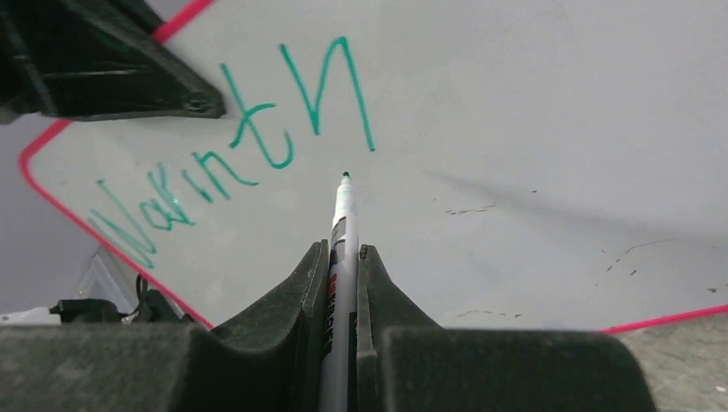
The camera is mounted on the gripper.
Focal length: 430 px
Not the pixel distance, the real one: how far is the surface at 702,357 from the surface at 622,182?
15cm.
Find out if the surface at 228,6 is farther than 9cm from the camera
Yes.
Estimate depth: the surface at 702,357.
27cm.
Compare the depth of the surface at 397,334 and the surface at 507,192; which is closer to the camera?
The surface at 397,334.
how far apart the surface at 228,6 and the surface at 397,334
19cm.
